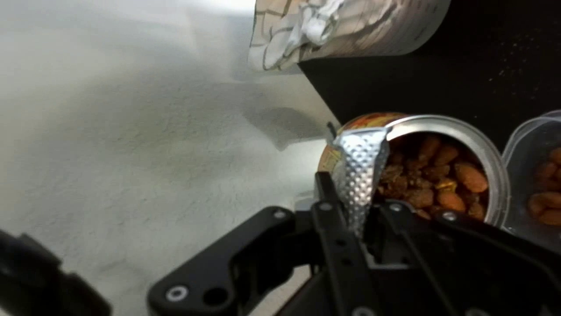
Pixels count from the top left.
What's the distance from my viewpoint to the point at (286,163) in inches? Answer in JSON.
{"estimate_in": 14.8}
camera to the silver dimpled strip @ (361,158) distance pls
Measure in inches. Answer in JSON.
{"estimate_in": 5.6}
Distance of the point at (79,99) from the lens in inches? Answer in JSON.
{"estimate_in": 14.8}
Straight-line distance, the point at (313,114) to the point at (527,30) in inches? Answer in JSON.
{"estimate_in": 10.8}
